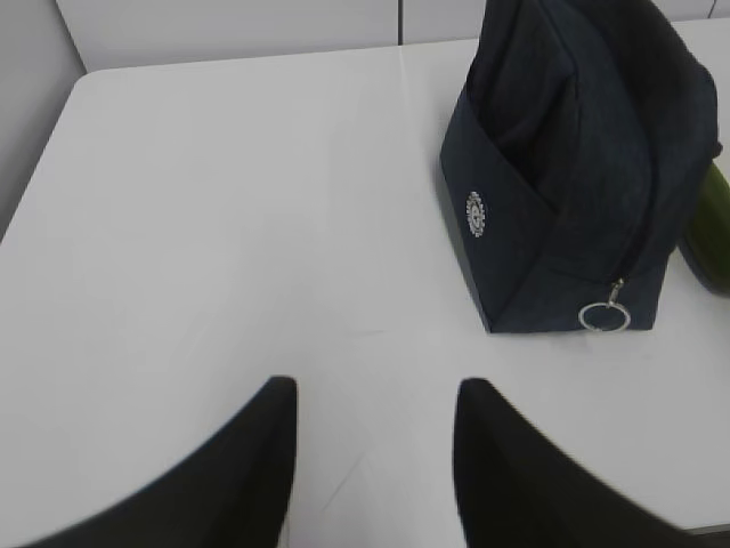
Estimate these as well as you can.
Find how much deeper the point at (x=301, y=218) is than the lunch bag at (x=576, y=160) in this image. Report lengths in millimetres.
about 196 millimetres
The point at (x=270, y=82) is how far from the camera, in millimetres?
about 650 millimetres
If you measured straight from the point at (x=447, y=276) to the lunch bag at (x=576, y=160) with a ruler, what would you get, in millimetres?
about 167 millimetres
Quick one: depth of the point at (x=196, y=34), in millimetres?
about 667 millimetres
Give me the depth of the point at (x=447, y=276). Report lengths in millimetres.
about 448 millimetres
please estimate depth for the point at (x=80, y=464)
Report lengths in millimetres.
about 360 millimetres
